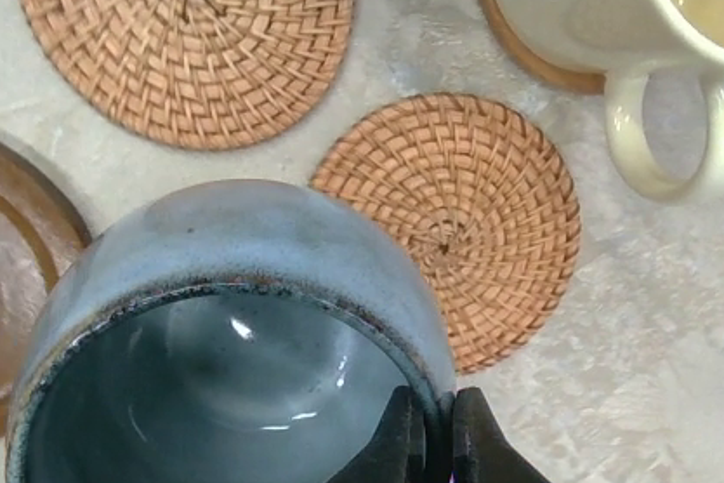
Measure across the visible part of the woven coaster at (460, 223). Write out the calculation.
Physical size ≈ 10.2 cm
Opposite edges: (385, 106), (551, 313)
Size in pixels = √((551 − 385)² + (313 − 106)²) = 265 px
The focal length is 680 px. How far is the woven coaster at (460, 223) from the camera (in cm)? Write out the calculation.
Depth = focal length × physical size ÷ size in pixels = 680 × 10.2 ÷ 265 = 26.2 cm
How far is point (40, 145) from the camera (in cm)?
21.6
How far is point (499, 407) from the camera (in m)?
0.29
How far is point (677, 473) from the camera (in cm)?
32.8
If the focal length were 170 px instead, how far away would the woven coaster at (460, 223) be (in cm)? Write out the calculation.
Depth = focal length × physical size ÷ size in pixels = 170 × 10.2 ÷ 265 = 6.5 cm
